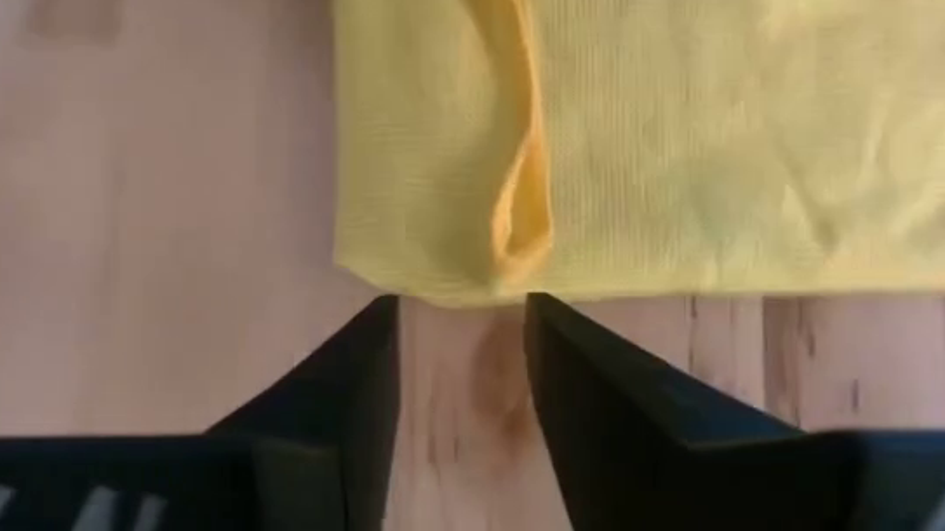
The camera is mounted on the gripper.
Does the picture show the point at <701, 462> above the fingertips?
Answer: no
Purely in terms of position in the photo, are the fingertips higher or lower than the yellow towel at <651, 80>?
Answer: lower
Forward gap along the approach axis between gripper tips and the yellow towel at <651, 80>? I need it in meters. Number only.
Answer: 0.042
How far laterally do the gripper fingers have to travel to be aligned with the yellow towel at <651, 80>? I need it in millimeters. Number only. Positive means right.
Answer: 48
